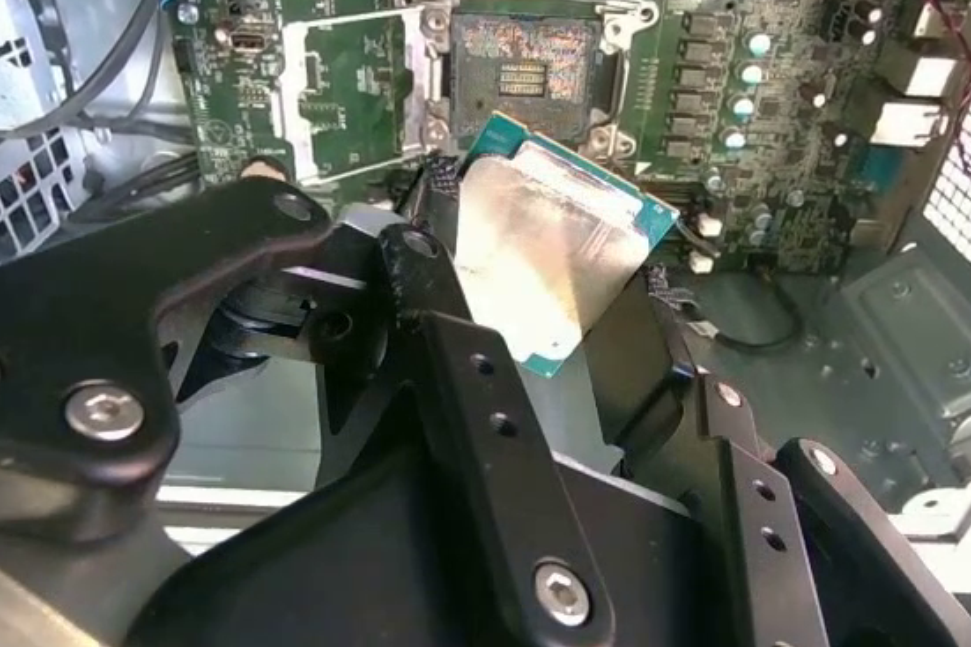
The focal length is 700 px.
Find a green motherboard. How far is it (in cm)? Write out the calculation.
Location: (691, 29)
Endpoints: (182, 72), (903, 72)
Apparent span = 903 - 182 = 721 px
Actual span: about 28.8 cm
Distance from the camera = focal length * actual span / apparent span = 700 * 28.8 / 721 = 28.0 cm
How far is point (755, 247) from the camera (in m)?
0.334
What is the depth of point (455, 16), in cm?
27.0
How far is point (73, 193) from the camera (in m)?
0.323
